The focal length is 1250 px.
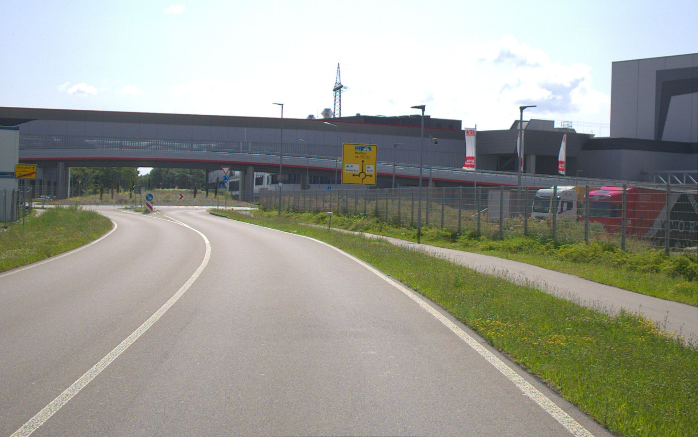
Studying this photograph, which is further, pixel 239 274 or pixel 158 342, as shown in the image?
pixel 239 274

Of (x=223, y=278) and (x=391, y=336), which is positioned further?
(x=223, y=278)

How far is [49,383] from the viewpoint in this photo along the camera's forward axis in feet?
33.4

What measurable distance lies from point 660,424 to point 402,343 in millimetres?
4743

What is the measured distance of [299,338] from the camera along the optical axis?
13370 mm

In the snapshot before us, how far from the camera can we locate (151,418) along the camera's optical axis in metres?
8.61

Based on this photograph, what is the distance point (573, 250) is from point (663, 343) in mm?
19323

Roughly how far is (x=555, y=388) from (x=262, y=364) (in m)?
2.69

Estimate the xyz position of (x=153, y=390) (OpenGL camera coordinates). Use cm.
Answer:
(-152, -138, -986)

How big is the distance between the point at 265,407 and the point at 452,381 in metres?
2.02

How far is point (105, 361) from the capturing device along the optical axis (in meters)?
11.6

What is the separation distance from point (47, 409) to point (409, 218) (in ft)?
153

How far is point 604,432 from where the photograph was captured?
8.24 metres

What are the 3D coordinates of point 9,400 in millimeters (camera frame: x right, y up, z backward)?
(-2523, -1384, -9340)

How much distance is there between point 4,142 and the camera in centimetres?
6721

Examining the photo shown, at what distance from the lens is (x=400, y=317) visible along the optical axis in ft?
51.4

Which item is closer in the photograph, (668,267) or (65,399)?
(65,399)

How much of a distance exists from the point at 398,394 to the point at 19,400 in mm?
2900

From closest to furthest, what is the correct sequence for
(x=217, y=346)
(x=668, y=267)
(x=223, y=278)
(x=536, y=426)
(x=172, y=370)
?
1. (x=536, y=426)
2. (x=172, y=370)
3. (x=217, y=346)
4. (x=223, y=278)
5. (x=668, y=267)

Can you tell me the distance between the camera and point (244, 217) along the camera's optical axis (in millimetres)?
78107

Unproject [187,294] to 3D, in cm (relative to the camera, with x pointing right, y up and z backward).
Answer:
(-243, -123, -1903)

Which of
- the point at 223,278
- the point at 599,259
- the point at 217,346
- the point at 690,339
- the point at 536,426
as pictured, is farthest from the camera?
the point at 599,259

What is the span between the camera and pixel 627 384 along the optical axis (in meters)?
9.97
